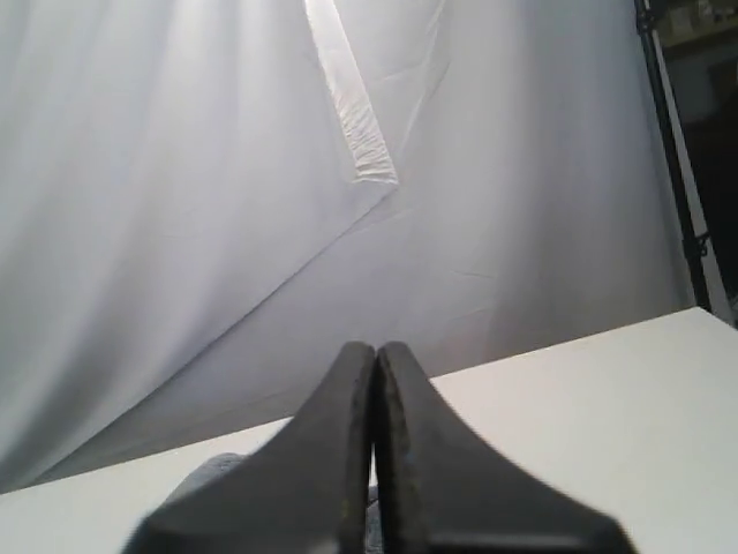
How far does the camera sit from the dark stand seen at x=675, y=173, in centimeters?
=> 105.3cm.
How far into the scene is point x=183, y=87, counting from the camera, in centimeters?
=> 107.2cm.
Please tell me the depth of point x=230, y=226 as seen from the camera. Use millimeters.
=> 1126mm.
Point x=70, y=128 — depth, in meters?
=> 1.098m.
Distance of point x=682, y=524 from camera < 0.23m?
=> No.
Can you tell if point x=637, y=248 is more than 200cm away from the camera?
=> No.
